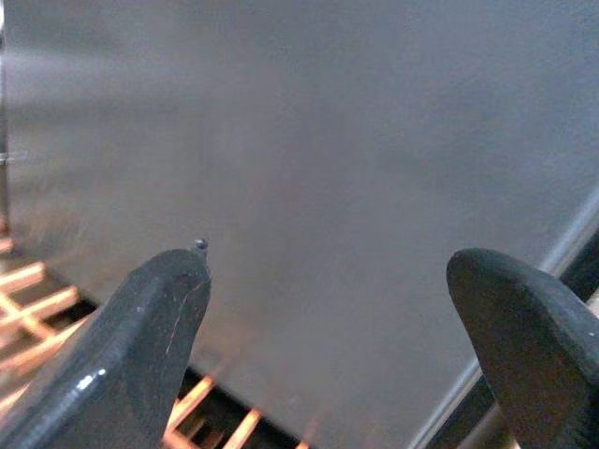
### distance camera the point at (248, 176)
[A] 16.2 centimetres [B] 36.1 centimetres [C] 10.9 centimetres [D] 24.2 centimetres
[D] 24.2 centimetres

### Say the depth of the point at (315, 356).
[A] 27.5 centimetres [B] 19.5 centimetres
[A] 27.5 centimetres

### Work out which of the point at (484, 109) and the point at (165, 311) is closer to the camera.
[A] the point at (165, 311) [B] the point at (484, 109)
[A] the point at (165, 311)

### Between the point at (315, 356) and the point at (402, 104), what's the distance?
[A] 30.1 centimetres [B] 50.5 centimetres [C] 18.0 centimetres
[C] 18.0 centimetres

